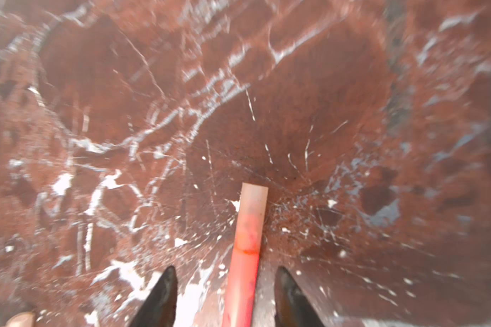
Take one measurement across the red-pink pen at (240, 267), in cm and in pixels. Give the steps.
Physical size ≈ 1.5 cm
Edge pixels: (230, 266), (257, 270)
Apparent size = √((257 − 230)² + (270 − 266)²) = 27 px
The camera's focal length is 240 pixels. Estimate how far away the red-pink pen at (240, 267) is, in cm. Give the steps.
Distance from the camera = focal length × physical size / apparent size = 240 × 1.5 / 27 = 13.3 cm
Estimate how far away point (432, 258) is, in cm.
11.7
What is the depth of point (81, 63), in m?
0.218
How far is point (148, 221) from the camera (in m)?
0.171
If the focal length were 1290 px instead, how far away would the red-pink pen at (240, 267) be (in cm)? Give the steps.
Distance from the camera = focal length × physical size / apparent size = 1290 × 1.5 / 27 = 71.7 cm
